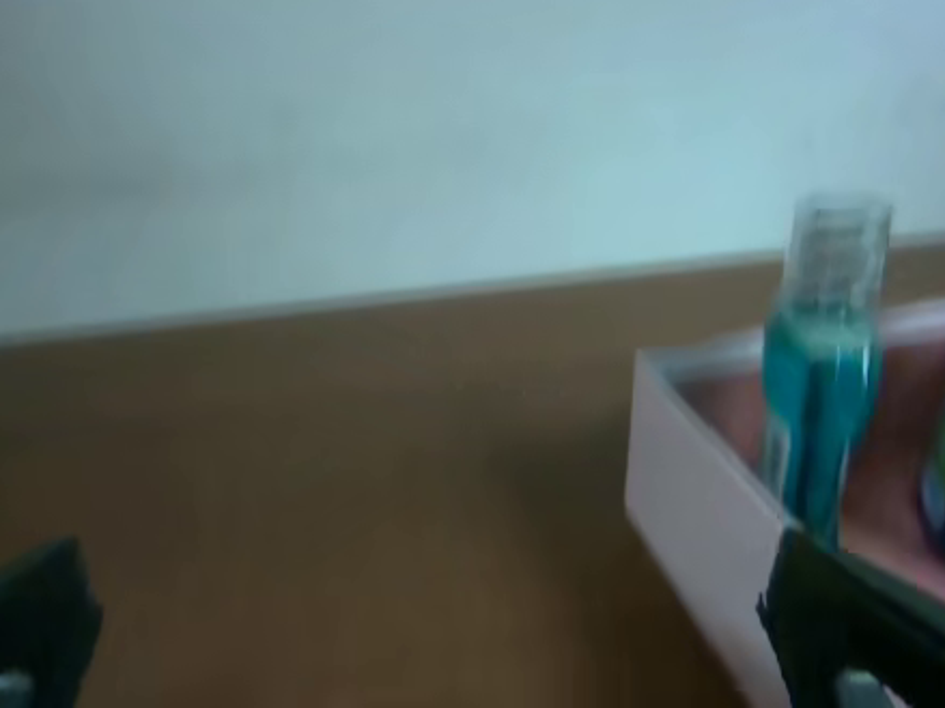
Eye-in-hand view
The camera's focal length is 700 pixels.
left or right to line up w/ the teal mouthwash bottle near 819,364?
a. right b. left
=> a.
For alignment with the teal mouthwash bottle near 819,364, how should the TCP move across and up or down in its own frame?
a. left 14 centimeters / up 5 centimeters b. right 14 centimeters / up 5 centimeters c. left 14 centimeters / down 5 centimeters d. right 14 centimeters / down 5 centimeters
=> d.
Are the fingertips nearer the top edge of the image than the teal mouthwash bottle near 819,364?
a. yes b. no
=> b.
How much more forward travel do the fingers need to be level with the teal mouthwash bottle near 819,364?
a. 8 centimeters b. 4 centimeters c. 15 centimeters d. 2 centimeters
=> c.
